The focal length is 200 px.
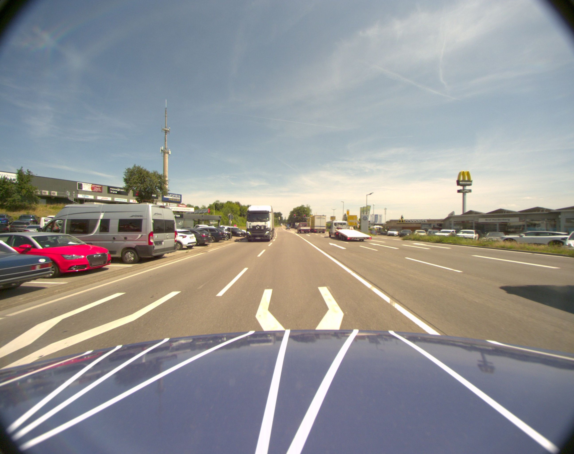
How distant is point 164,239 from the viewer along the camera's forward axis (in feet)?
32.2

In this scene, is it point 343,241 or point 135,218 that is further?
point 343,241

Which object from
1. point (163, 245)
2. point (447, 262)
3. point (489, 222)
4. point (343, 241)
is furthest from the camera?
point (489, 222)

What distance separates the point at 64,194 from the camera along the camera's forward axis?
53.0 meters

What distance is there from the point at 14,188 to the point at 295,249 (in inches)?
2380

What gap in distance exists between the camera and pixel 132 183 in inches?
1871

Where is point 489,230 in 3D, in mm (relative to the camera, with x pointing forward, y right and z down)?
(27324, 27302, 233)

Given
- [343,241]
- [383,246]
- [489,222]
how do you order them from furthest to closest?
[489,222] > [343,241] > [383,246]

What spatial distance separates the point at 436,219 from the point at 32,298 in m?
60.6

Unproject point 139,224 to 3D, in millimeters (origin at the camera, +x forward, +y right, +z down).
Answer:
(8849, -6529, -210)

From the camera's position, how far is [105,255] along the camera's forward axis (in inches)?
296

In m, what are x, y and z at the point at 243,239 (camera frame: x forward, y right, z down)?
(25.21, -5.61, 1.34)

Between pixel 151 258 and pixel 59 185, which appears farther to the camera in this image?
pixel 59 185

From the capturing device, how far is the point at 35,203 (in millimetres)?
41810

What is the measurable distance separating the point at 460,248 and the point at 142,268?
18497 millimetres

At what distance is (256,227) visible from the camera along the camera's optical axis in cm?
2058

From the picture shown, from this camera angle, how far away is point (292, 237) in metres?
29.9

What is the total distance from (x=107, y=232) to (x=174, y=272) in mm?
3994

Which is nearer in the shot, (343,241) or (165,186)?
(343,241)

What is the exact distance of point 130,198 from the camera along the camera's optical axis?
64.7m

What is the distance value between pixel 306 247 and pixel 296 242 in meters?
5.02

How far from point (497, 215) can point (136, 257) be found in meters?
38.9

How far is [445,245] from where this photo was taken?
15640 mm
